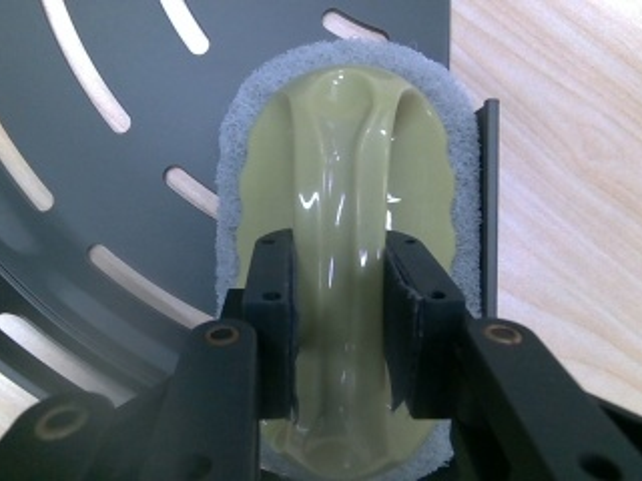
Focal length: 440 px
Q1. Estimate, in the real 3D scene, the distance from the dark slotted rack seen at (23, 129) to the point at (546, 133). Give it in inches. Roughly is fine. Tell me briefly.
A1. Roughly 8 in.

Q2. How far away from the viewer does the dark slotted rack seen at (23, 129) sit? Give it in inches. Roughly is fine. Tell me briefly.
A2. Estimated at 6 in.

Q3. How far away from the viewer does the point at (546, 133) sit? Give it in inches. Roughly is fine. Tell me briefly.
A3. It's roughly 7 in from the lens.

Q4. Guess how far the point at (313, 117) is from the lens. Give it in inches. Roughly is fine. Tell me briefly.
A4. Looks like 4 in.

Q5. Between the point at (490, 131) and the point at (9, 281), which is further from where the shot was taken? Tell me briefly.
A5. The point at (9, 281) is the farther one.

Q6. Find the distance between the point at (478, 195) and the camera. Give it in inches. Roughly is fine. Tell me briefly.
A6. The depth is 5 in.

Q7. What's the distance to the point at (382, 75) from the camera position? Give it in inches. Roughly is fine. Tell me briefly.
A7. It's roughly 4 in from the lens.

